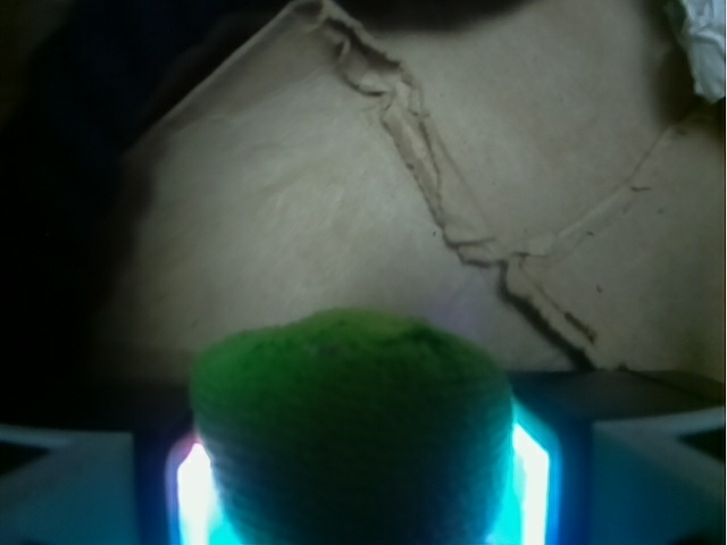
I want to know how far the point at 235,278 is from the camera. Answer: 7.8 cm
